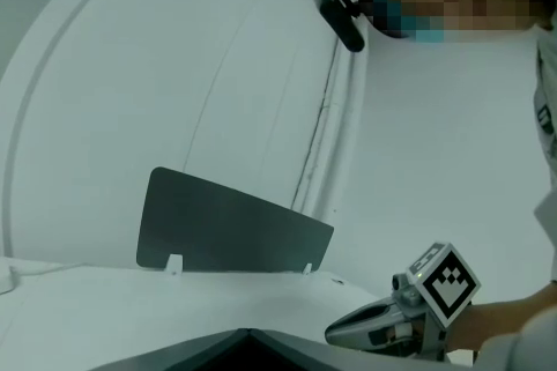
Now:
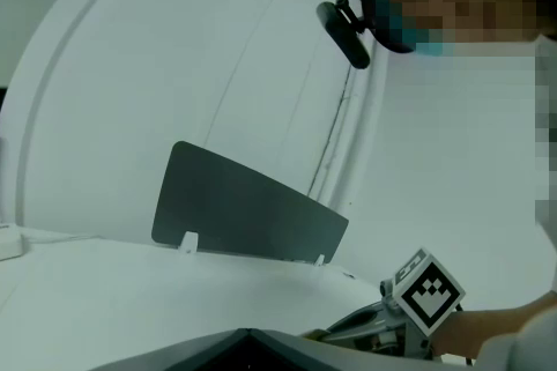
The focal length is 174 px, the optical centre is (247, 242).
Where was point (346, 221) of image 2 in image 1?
[331, 228]
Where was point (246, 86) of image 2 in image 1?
[224, 102]
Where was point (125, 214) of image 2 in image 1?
[110, 238]
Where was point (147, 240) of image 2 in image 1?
[132, 265]
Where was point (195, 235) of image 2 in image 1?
[180, 256]
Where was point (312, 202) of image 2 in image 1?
[295, 214]
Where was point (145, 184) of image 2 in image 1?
[128, 207]
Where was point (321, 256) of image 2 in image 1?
[309, 264]
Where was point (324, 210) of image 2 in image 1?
[308, 221]
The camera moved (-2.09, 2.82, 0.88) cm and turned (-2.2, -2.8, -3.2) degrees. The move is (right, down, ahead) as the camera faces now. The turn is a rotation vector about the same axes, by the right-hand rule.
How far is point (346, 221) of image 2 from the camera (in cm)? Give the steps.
In image 1: (331, 228)
Lens distortion: too large to triangulate
Depth by eye ≈ 76.4 cm
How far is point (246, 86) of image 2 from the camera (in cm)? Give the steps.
In image 1: (224, 102)
Lens distortion: too large to triangulate
Depth by eye ≈ 43.1 cm
